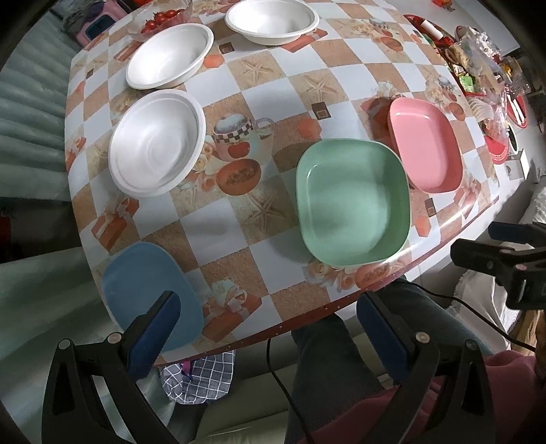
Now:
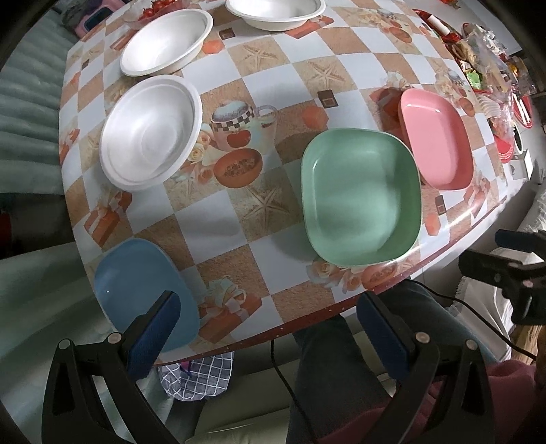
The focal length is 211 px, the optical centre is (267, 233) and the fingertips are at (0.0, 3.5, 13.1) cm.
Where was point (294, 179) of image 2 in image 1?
[290, 186]
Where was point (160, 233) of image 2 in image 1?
[166, 237]
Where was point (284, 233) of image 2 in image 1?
[281, 237]
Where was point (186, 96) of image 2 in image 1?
[190, 110]
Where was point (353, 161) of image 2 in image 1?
[345, 169]
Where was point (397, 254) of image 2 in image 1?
[387, 254]
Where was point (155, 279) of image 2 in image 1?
[160, 281]
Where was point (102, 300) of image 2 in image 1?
[109, 302]
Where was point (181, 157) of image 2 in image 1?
[187, 167]
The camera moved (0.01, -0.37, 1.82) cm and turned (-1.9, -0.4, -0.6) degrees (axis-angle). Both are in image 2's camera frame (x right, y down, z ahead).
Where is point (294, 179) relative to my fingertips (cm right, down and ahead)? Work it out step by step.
Match in image 1: (290, 186)
Lens distortion: small
With the camera's turn undone = (290, 186) rotated by (1.9, 0.4, 0.6) degrees = (292, 179)
Disparity in x = 292 − 294 = -2 px, too small to triangulate
Depth ≈ 20.8 cm
Right of the camera ≈ 2.7 cm
Down from the camera ≈ -5.5 cm
From the fingertips = (right, down, depth) − fingertips = (2.7, -5.5, 20.8) − (0.0, 3.5, 13.1) = (2.7, -9.0, 7.7) cm
Is that point where the fingertips would close? no
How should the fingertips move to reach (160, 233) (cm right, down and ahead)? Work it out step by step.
Match in image 1: (166, 237)
Lens distortion: small
With the camera's turn undone = (166, 237) rotated by (1.9, 0.4, 0.6) degrees = (168, 229)
Disparity in x = 168 − 160 = 8 px, too small to triangulate
Depth ≈ 21.3 cm
Right of the camera ≈ -11.8 cm
Down from the camera ≈ 0.0 cm
From the fingertips = (right, down, depth) − fingertips = (-11.8, 0.0, 21.3) − (0.0, 3.5, 13.1) = (-11.8, -3.5, 8.2) cm
Is that point where the fingertips would close? no
